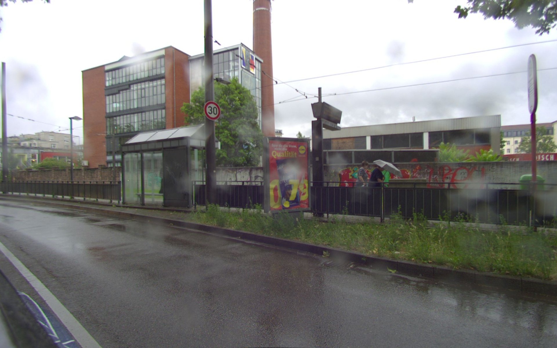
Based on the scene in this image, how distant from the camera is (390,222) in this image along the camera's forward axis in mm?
7017

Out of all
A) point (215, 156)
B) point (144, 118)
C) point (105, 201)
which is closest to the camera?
point (105, 201)

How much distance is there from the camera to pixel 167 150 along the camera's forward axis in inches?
433

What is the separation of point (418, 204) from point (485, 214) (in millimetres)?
1311

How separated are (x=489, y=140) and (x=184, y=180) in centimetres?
2018

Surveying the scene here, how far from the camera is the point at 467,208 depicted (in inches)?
248

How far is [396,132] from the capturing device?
2205 cm

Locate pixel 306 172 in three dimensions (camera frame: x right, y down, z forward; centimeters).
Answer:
(84, -2, 761)

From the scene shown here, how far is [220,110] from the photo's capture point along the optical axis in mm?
9450

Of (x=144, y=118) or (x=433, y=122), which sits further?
(x=144, y=118)

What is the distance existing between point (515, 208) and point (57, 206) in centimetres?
1905

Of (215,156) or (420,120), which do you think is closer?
(420,120)

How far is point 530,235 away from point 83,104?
5529 centimetres

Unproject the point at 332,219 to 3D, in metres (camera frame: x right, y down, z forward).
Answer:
(1.40, 1.07, 6.93)

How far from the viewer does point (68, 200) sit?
52.9 feet

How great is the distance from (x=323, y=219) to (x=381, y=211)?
1.49 metres

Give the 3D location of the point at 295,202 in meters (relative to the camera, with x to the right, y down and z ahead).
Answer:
(0.54, 0.75, 7.47)

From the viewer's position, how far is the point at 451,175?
15.5 meters

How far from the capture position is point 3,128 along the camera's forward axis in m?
22.5

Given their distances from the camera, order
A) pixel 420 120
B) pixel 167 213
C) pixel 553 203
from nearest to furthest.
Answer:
pixel 553 203 → pixel 167 213 → pixel 420 120

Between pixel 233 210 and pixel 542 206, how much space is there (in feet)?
23.5

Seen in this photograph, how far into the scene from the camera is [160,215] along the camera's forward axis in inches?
395

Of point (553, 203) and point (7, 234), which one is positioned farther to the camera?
point (7, 234)
